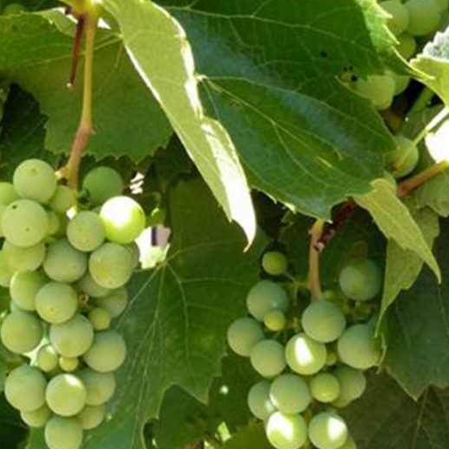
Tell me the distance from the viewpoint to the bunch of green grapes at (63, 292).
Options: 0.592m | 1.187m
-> 0.592m
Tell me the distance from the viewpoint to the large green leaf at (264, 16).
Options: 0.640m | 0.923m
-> 0.640m
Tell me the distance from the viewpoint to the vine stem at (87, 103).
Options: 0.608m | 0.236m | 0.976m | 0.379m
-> 0.608m
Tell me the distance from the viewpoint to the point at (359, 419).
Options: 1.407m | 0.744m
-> 0.744m
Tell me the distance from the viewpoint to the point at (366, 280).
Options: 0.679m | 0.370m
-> 0.679m
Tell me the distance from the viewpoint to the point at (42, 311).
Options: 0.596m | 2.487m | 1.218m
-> 0.596m
